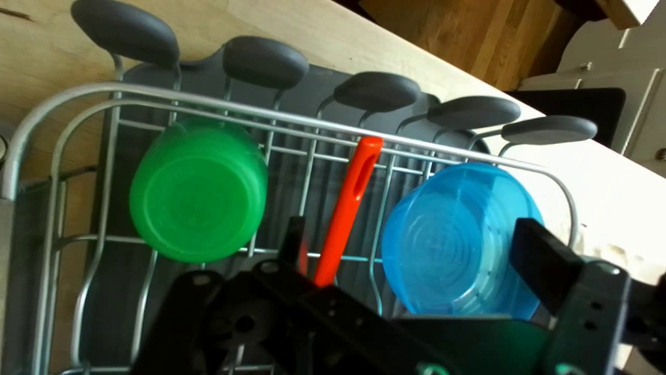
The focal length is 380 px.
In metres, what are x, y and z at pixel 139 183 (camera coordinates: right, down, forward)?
(-0.083, -0.002, 0.162)

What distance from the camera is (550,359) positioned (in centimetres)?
7.2

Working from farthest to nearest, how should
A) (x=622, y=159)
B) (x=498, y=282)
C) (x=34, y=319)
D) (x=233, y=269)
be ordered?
1. (x=622, y=159)
2. (x=498, y=282)
3. (x=233, y=269)
4. (x=34, y=319)

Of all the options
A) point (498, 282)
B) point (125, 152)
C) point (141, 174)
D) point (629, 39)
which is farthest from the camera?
point (629, 39)

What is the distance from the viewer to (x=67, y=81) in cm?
26.2

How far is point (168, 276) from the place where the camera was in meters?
0.268

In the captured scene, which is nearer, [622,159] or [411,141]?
[411,141]

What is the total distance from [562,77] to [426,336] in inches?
55.08

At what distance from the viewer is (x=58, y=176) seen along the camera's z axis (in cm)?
19.6

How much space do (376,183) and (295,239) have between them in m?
0.178

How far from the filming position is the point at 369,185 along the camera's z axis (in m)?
0.304

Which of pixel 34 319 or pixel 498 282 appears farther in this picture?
pixel 498 282

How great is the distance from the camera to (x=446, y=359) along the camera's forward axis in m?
0.073

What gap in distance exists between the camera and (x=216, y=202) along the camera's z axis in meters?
0.172

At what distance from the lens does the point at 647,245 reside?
0.450 metres

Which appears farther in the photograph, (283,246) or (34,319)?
(34,319)

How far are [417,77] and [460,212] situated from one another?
122 millimetres

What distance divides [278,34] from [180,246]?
0.192m

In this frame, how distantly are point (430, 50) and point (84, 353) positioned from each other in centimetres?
130.4

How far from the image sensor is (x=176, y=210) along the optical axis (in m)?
0.169

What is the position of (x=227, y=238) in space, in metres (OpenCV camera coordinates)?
(-0.050, 0.023, 0.176)

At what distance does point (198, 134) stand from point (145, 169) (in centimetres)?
3.2

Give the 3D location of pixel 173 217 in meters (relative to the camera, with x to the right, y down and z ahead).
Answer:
(-0.072, 0.013, 0.170)
